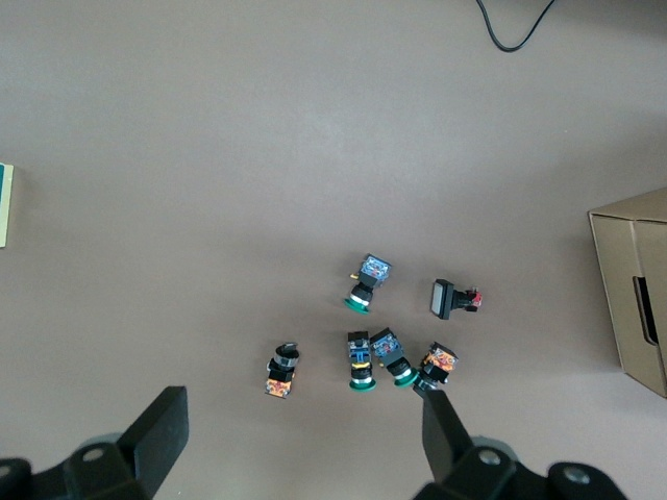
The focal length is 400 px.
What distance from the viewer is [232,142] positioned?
21.71 inches

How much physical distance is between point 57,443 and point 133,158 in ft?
1.515

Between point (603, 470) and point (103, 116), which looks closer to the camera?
point (103, 116)

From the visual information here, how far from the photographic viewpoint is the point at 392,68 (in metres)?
0.531

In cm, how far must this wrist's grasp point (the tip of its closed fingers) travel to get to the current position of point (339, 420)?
48.4

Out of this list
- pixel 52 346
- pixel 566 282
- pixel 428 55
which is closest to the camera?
pixel 428 55

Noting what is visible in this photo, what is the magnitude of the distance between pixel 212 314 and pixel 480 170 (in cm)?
43.0

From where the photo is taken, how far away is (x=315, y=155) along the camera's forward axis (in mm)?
551

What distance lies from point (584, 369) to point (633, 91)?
388mm

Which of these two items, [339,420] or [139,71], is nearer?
[139,71]

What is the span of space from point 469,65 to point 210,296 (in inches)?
18.80

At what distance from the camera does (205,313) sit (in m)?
0.588

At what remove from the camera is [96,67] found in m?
0.542

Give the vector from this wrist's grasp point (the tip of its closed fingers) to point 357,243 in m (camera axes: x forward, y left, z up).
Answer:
(0.403, -0.042, 0.072)

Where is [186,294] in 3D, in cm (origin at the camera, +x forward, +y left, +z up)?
(58.5, 21.8, -6.2)

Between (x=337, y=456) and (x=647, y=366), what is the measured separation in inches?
17.49

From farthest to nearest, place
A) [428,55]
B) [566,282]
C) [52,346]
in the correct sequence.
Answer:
[52,346]
[566,282]
[428,55]

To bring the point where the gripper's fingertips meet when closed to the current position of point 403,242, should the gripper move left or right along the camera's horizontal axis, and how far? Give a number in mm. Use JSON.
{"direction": "right", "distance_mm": 105}

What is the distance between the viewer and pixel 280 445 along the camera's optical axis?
0.616 metres

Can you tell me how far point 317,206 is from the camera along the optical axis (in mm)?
561

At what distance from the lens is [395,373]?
563 millimetres

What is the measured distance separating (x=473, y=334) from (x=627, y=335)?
0.200m

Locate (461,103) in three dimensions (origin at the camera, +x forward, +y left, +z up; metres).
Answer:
(0.535, -0.167, 0.197)

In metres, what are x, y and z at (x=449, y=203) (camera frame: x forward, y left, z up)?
(0.554, -0.156, 0.066)

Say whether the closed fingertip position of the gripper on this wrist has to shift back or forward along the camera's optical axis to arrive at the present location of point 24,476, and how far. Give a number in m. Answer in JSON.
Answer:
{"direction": "back", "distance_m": 0.064}

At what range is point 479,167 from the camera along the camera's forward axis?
21.48 inches
